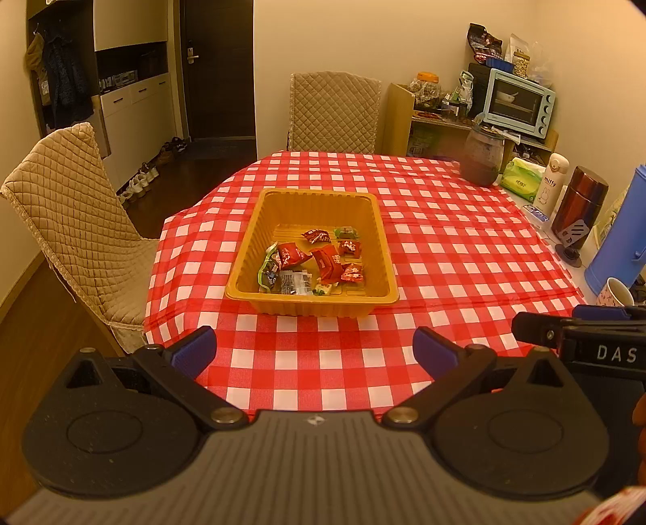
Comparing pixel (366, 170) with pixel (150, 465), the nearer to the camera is pixel (150, 465).
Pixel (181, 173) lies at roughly 2.5 metres from the camera.
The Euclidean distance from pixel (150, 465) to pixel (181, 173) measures 2.8 metres.
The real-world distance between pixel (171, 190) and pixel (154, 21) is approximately 1.8 metres.
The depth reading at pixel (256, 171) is 0.8 metres.
